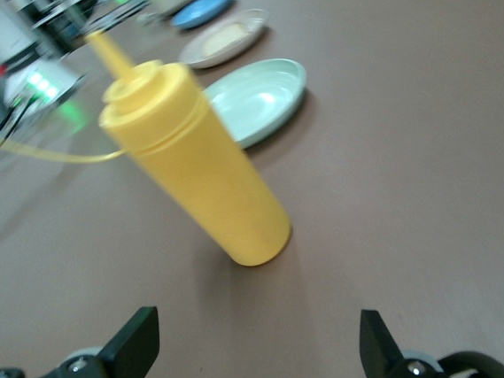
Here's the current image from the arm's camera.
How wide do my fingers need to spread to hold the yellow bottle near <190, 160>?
5.8 centimetres
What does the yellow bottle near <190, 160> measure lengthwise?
20.1 centimetres
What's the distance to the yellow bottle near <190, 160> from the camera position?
21.9 centimetres
